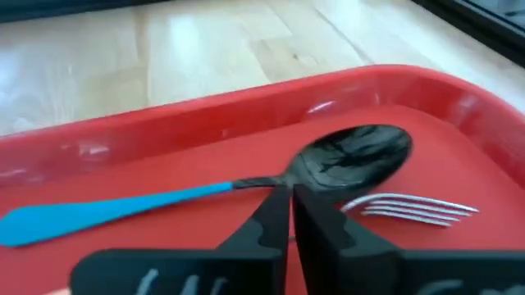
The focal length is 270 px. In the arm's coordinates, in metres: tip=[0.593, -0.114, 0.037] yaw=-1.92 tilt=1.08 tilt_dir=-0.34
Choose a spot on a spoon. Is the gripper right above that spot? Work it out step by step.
Spoon: at (245, 184)
Spot straight below the gripper: (285, 225)
Error right in the picture ~ -0.020 m
Error up in the picture ~ 0.019 m
Picture right, in the arm's axes = (cos(yaw), sin(yaw)) = (cos(-1.92), sin(-1.92)) = (-0.342, -0.940)
Picture up, in the arm's axes = (-sin(yaw), cos(yaw)) = (0.940, -0.342)
Move = error right * picture right + error up * picture up = -0.020 * (-0.342, -0.940) + 0.019 * (0.940, -0.342) = (0.025, 0.012) m
New position = tip + move = (0.593, -0.114) + (0.025, 0.012) = (0.618, -0.102) m
Distance to move = sqrt(0.025**2 + 0.012**2) = 0.028 m
Lined up (within 0.02 m)? 0.028 >= 0.02, so no
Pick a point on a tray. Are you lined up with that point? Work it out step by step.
Tray: at (205, 130)
Spot straight below the gripper: (285, 225)
Error right in the picture ~ -0.046 m
Error up in the picture ~ 0.056 m
Picture right, in the arm's axes = (cos(yaw), sin(yaw)) = (cos(-1.92), sin(-1.92)) = (-0.342, -0.940)
Picture up, in the arm's axes = (-sin(yaw), cos(yaw)) = (0.940, -0.342)
Move = error right * picture right + error up * picture up = -0.046 * (-0.342, -0.940) + 0.056 * (0.940, -0.342) = (0.068, 0.024) m
New position = tip + move = (0.593, -0.114) + (0.068, 0.024) = (0.661, -0.090) m
Distance to move = sqrt(0.068**2 + 0.024**2) = 0.072 m
Lined up (within 0.02 m)? 0.072 >= 0.02, so no
